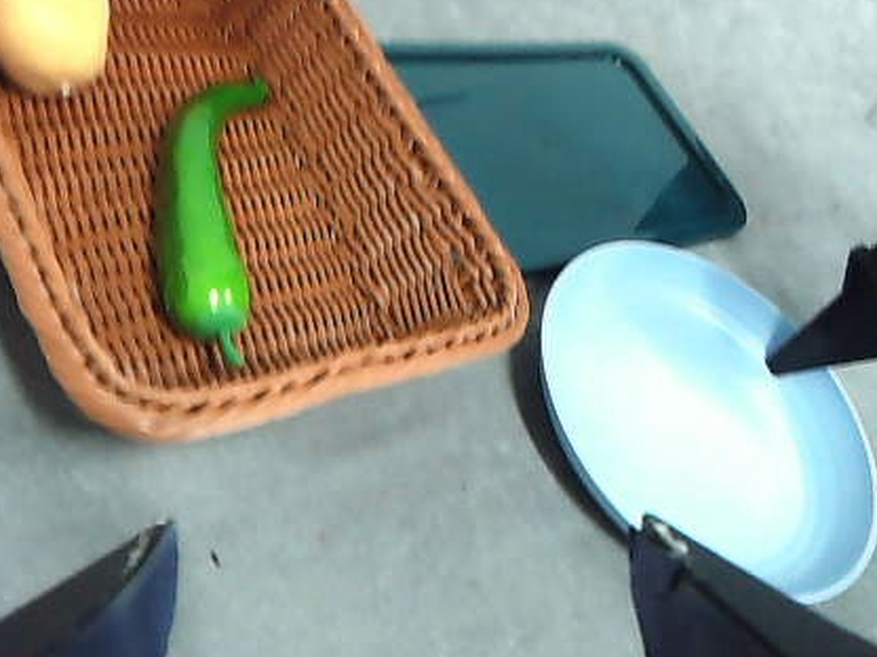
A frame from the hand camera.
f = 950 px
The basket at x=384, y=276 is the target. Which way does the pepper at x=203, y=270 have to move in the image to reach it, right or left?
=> right
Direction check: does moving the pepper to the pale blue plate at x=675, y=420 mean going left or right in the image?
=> right
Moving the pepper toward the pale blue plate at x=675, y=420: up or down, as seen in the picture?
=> down
